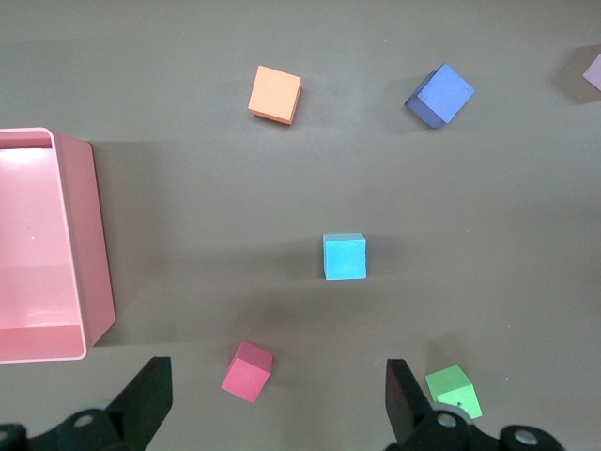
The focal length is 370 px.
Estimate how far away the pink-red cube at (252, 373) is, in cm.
58.8
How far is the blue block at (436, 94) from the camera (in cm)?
51.3
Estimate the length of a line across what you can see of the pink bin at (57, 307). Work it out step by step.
Real size ≈ 31.3 cm
Opposite edges: (57, 134), (57, 360)
Apparent size = 360 - 134 = 226 px
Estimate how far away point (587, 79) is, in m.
0.557
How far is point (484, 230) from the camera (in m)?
0.594
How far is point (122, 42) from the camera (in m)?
0.538
